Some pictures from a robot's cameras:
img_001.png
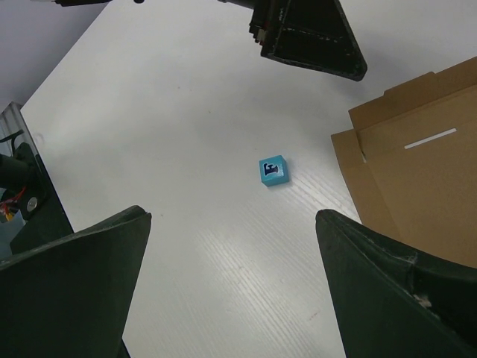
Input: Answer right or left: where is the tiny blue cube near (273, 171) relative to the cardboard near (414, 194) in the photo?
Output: left
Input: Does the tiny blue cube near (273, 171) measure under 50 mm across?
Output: Yes
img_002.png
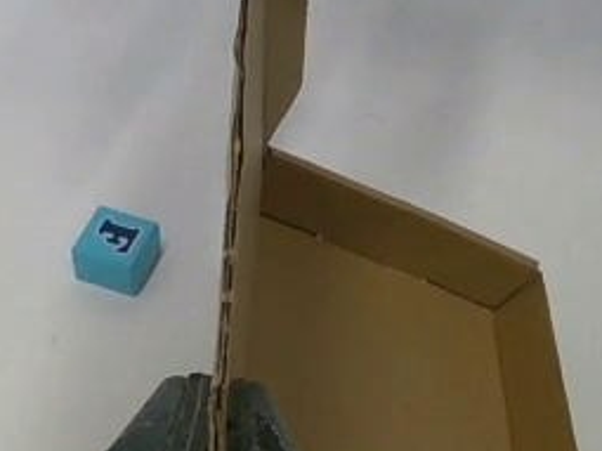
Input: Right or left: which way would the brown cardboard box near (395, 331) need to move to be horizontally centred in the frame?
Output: left
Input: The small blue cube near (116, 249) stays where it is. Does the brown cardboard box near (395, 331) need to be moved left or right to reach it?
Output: left
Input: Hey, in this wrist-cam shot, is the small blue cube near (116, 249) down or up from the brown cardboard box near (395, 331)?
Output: up
